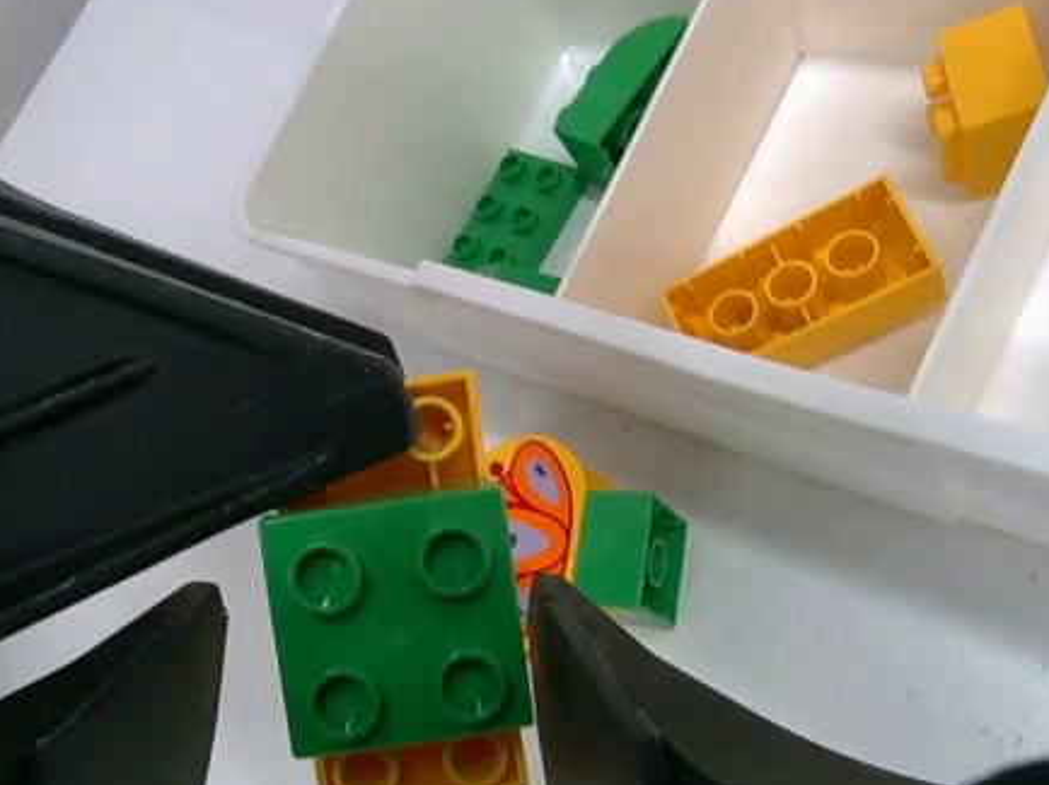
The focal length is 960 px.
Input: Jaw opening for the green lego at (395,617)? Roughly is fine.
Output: 3 centimeters.
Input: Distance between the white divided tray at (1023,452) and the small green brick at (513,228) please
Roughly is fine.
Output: 20 centimeters.
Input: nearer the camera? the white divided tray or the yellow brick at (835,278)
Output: The white divided tray.
